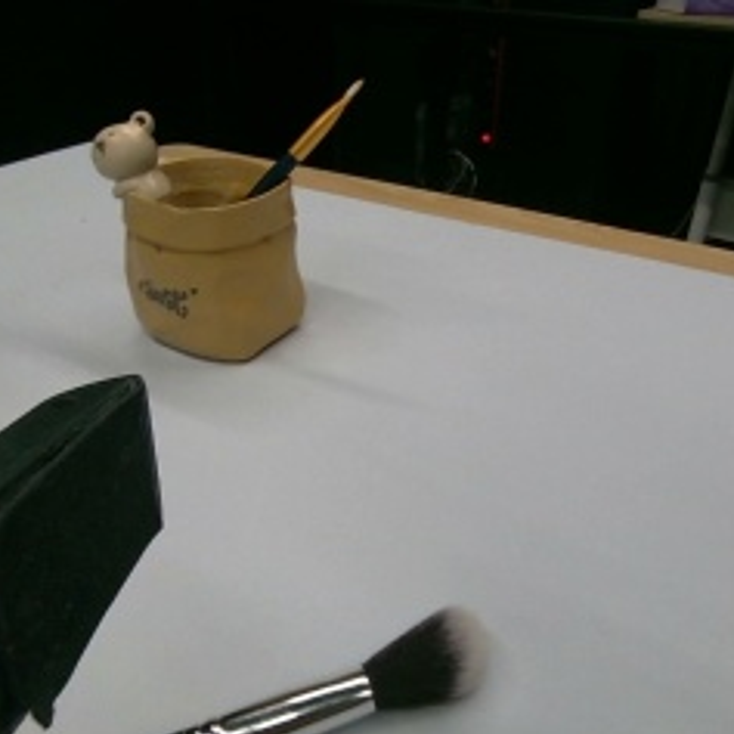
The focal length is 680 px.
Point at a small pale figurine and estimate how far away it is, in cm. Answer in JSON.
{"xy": [125, 153], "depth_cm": 28.1}
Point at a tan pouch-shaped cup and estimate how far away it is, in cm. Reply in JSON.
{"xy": [218, 289], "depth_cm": 29.4}
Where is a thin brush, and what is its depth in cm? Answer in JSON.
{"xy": [425, 670], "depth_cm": 17.1}
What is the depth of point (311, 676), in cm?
18.5
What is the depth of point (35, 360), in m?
0.32
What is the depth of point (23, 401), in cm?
29.1
